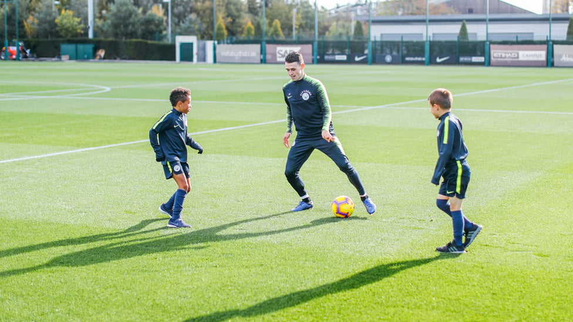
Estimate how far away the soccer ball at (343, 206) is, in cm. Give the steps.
Opposite edges: (331, 206), (354, 206)
Real size ≈ 24.2 cm
Apparent size = 354 − 331 = 23 px
Focal length ≈ 690 px
Distance = focal length × real size / apparent size = 690 × 24.2 / 23 = 726.0 cm
